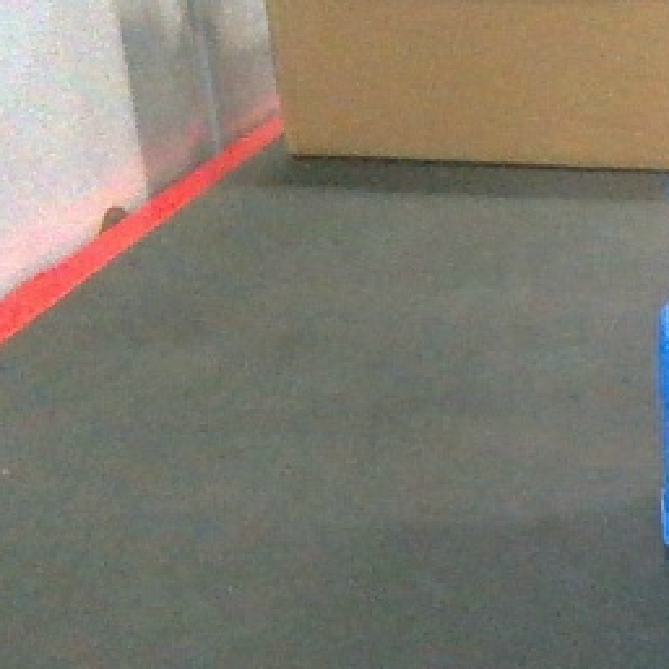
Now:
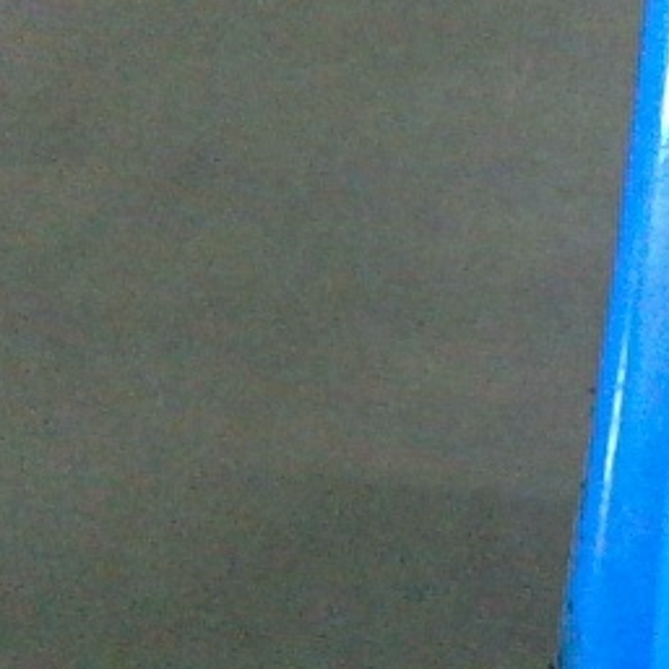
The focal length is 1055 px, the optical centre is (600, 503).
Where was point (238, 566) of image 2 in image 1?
[372, 532]
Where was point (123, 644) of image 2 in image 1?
[297, 573]
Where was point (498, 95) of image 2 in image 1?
[510, 296]
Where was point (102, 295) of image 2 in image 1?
[238, 406]
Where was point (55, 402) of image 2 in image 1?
[216, 460]
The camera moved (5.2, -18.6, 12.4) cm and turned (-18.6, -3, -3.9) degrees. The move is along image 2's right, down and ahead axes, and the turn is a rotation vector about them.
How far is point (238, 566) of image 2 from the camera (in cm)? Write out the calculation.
Same point in image 1: (372, 532)
Lens distortion: small
With the camera's turn undone = (372, 532) rotated by (18.6, 3, 3.9) degrees = (431, 167)
Parallax in y = 167 − 566 = -399 px
Pixels from centre = 167 − 503 = -336 px
Depth = (focal length × move down − pixels from centre × move ahead) ÷ parallax = (1055 × (-18.6) − (-336) × 12.4) ÷ (-399) = (-19623 − (-4166.4)) ÷ (-399) = -15456.6 ÷ (-399) = 38.7 cm
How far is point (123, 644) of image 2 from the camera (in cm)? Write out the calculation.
Same point in image 1: (297, 573)
Lens distortion: small
With the camera's turn undone = (297, 573) rotated by (18.6, 3, 3.9) degrees = (355, 206)
Parallax in y = 206 − 644 = -438 px
Pixels from centre = 206 − 503 = -297 px
Depth = (focal length × move down − pixels from centre × move ahead) ÷ parallax = (1055 × (-18.6) − (-297) × 12.4) ÷ (-438) = (-19623 − (-3682.8)) ÷ (-438) = -15940.2 ÷ (-438) = 36.4 cm
